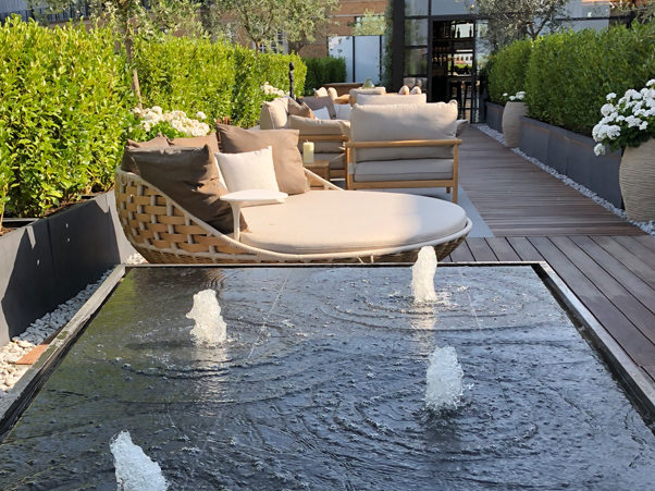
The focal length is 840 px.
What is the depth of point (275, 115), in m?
8.051
